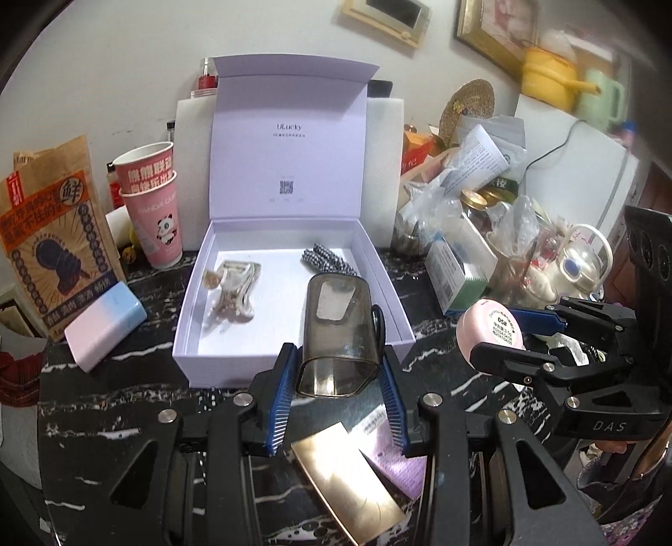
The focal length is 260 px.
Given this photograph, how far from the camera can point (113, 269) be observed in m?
0.247

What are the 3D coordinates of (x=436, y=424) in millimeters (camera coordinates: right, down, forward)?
(31, 42, 65)

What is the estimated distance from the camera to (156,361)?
0.746 ft

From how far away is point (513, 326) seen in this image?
14.3 cm

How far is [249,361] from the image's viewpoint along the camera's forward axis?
201 mm

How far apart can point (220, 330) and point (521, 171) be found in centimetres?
59.5

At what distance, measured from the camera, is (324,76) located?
0.286 metres

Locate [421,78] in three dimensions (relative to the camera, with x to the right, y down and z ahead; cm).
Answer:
(24.2, -57.4, 51.8)

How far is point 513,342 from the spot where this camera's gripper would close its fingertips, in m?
0.115

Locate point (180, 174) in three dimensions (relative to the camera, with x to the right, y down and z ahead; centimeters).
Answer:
(-22.3, -15.9, 30.1)

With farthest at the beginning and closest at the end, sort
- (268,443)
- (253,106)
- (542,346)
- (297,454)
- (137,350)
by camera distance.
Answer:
(542,346) > (253,106) > (137,350) > (297,454) > (268,443)

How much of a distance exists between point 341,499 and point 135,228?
387 millimetres

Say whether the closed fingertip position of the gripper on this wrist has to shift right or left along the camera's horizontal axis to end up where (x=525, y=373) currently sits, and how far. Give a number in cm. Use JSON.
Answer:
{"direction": "right", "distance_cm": 10.0}

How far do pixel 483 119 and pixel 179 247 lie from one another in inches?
25.71

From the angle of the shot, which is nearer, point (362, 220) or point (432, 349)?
point (432, 349)

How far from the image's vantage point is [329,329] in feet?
0.306

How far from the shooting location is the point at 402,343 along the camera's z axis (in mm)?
226

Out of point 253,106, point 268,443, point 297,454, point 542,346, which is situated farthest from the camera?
point 542,346

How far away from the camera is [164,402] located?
0.647 ft

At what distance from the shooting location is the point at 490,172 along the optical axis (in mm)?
401

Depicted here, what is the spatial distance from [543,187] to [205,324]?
3.321 ft

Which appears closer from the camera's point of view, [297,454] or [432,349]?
[297,454]

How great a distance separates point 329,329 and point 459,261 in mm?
285

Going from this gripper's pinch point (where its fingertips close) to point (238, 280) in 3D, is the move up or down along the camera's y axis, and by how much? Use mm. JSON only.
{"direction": "up", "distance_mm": 39}

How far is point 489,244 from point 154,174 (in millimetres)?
501

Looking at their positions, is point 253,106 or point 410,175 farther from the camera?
point 410,175

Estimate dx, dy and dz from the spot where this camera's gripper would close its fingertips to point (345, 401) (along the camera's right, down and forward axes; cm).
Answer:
(1.1, 8.2, 10.7)
